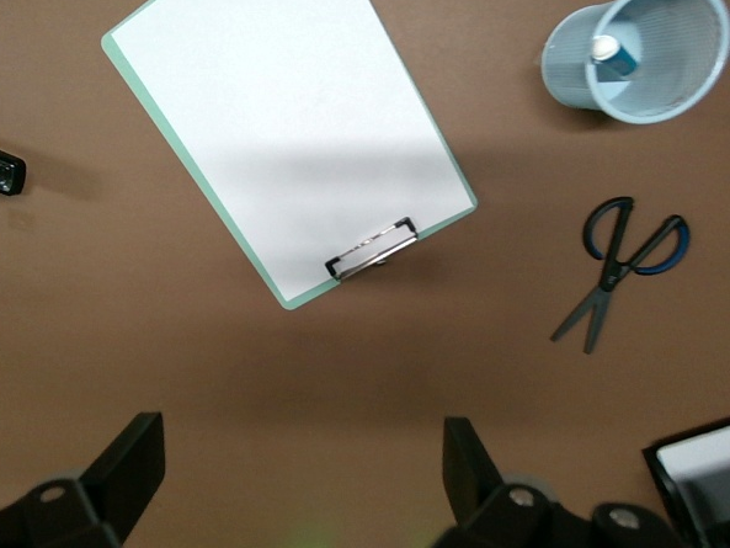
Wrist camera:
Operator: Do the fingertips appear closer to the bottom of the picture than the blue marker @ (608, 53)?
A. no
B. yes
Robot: B
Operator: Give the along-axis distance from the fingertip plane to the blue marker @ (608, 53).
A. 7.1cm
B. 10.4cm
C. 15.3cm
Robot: C
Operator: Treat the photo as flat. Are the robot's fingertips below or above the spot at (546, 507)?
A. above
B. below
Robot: A
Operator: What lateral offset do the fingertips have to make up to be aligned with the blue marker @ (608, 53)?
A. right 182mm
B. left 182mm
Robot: A
